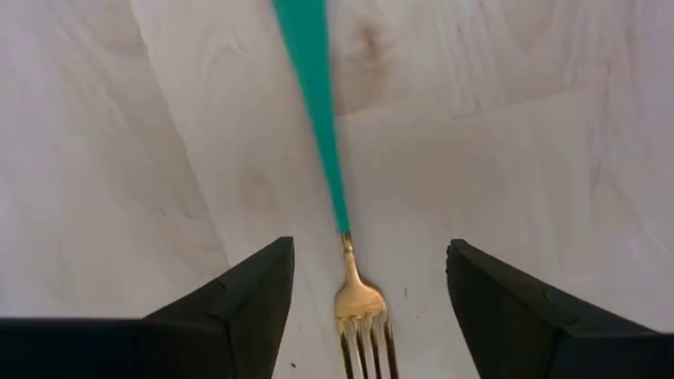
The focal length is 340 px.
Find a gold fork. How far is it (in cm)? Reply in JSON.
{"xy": [361, 314], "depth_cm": 14.2}
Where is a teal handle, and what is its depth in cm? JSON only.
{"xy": [312, 36], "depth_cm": 11.3}
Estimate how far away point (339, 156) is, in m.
0.124
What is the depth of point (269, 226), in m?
0.133
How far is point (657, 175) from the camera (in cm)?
12.1
